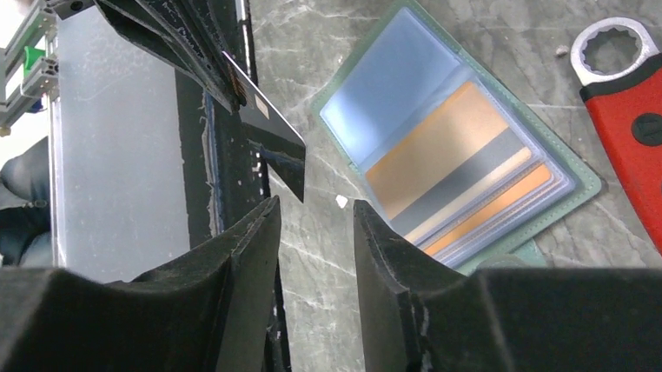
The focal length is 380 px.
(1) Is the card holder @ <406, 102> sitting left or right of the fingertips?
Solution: right
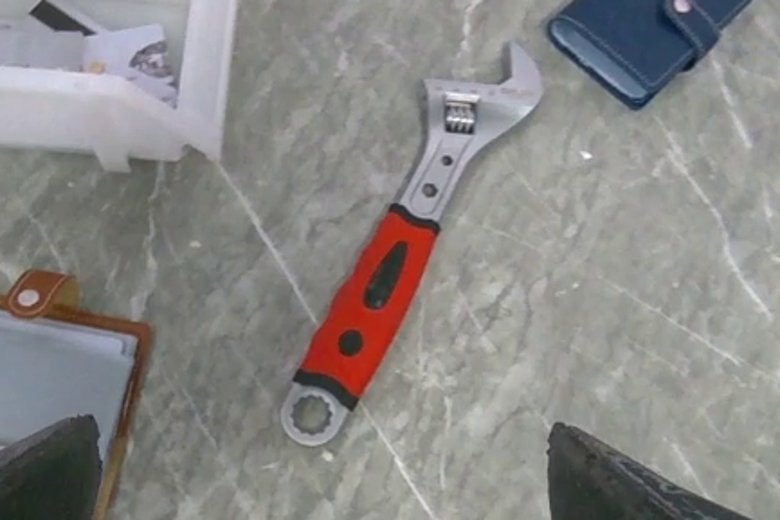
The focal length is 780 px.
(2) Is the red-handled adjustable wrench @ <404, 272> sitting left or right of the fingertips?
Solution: right
